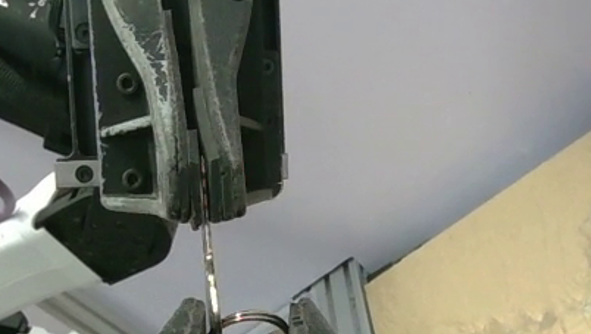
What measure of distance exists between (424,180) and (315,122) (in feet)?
0.47

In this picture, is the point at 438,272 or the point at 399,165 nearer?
the point at 438,272

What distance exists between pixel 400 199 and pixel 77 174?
1.862ft

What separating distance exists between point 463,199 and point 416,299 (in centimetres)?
14.3

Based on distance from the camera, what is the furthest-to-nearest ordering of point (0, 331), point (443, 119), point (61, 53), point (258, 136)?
1. point (443, 119)
2. point (0, 331)
3. point (61, 53)
4. point (258, 136)

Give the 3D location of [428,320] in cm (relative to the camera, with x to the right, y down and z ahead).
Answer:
(13.3, 15.4, 63.7)

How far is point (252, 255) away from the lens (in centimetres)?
78.4

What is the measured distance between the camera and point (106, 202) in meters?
0.20

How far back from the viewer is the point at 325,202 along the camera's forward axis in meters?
0.75

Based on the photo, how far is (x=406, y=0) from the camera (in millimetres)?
633

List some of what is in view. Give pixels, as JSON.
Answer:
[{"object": "key ring", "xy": [240, 317]}]

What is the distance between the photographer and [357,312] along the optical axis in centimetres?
71.4

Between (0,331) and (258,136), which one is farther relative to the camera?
(0,331)

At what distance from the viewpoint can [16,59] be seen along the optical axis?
0.903ft

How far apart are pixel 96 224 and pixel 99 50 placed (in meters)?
0.15

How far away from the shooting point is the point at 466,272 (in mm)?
647

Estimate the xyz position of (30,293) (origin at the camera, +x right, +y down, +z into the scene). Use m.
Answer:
(-0.164, 0.078, 0.380)

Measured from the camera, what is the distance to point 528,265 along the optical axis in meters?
0.60
